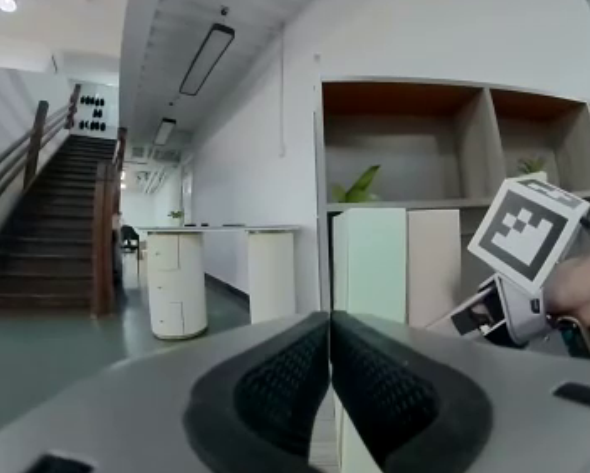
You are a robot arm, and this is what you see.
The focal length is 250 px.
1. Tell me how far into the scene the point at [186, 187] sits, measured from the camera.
4.01 metres
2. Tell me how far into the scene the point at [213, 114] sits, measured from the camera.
3.30 metres
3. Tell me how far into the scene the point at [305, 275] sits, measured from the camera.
1.68 metres
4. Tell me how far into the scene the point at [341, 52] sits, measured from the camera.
1.32 metres
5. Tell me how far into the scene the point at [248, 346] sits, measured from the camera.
0.09 metres
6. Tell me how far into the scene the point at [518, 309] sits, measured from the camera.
0.15 metres
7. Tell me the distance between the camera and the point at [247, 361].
0.08 metres
